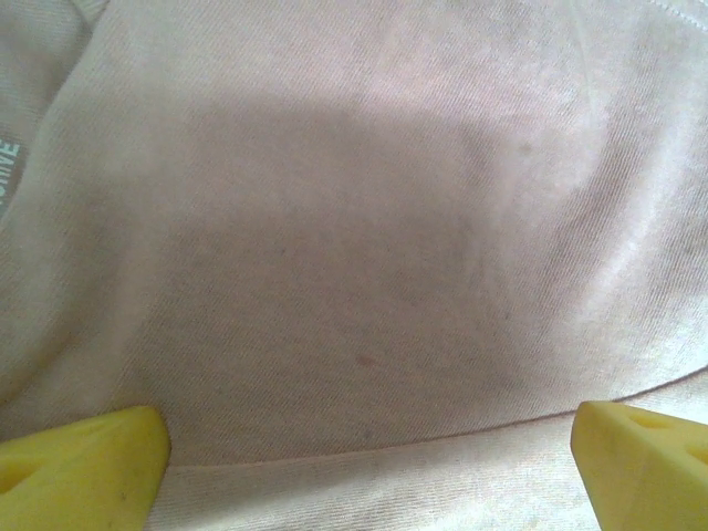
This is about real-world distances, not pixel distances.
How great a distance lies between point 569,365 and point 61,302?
0.416ft

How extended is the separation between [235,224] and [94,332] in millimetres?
38

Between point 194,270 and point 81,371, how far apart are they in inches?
1.23

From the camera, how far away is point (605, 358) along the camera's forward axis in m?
0.122

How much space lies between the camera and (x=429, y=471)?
0.111 metres

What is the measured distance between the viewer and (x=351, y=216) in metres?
0.104

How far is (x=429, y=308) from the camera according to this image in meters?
0.109

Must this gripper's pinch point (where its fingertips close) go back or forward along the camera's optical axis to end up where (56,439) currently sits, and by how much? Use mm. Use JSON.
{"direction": "back", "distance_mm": 18}

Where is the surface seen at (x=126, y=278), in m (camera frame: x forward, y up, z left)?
(0.093, -0.003, 0.050)

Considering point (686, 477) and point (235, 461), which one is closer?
point (686, 477)

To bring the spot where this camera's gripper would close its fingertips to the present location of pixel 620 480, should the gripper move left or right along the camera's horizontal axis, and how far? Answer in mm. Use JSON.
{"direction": "right", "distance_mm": 46}

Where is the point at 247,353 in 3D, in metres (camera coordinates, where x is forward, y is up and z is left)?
(0.099, -0.020, 0.025)

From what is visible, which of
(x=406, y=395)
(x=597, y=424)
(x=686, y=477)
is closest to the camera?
(x=686, y=477)

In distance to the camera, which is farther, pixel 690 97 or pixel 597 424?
pixel 690 97

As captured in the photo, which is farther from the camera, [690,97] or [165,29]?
[690,97]

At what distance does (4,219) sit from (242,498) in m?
0.079

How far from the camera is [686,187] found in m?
0.128

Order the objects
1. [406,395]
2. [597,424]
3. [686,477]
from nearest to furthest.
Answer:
1. [686,477]
2. [597,424]
3. [406,395]

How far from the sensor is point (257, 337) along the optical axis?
0.099 meters

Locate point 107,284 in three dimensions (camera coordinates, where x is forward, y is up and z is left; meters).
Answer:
(0.092, -0.004, 0.054)

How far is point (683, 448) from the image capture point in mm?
69

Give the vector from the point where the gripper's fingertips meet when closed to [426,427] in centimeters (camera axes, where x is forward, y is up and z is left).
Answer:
(1.6, -0.7, -1.6)

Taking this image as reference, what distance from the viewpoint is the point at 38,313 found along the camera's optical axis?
3.50 inches

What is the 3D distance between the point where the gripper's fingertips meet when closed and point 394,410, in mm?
16

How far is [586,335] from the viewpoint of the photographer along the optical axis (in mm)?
121

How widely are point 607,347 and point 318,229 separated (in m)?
0.090

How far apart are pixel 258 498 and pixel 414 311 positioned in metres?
0.058
